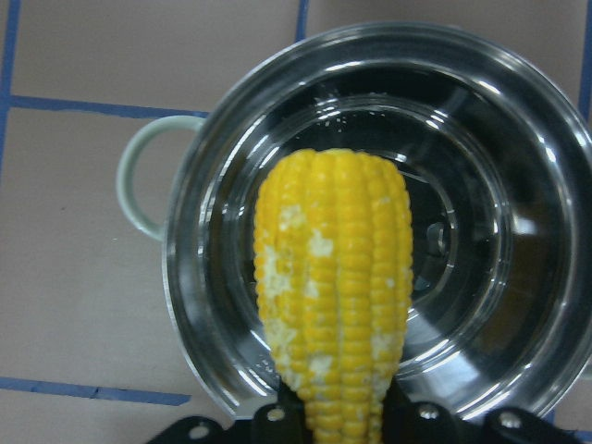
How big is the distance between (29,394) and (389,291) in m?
0.38

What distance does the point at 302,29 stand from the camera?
35.5cm

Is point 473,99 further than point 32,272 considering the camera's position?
No

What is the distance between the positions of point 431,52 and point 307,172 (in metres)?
0.15

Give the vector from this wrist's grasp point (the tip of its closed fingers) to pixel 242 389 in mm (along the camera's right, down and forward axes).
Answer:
(-43, 33, 74)

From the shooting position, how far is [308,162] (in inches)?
4.81

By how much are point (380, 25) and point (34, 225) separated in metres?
0.32

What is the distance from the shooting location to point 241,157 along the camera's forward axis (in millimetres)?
251

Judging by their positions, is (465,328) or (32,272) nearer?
(465,328)

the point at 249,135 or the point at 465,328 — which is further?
the point at 465,328

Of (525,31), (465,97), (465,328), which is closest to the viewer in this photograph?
(465,97)

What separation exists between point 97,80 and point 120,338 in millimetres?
218

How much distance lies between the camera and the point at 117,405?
36.4cm

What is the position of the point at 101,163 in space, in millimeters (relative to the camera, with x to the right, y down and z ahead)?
(-165, -51, 360)

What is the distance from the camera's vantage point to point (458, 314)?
1.013 ft

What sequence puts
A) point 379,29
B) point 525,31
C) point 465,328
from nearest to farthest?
point 379,29
point 465,328
point 525,31

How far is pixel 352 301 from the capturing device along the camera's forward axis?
11.2cm

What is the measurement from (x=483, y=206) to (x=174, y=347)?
0.27 meters

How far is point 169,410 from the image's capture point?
1.192 ft

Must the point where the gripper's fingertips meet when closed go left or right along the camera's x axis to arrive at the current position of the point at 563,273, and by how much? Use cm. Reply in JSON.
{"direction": "right", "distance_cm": 13.7}

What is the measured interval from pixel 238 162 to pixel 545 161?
0.568ft

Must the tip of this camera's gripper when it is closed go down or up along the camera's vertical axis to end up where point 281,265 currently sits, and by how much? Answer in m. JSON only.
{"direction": "up", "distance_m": 0.046}

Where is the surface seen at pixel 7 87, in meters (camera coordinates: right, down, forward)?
(-0.244, -0.115, 0.358)

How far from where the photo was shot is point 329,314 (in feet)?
0.37

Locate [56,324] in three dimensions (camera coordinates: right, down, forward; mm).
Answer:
(-205, 85, 364)

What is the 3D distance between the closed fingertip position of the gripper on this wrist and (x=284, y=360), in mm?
48

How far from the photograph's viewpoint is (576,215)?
23.3 centimetres
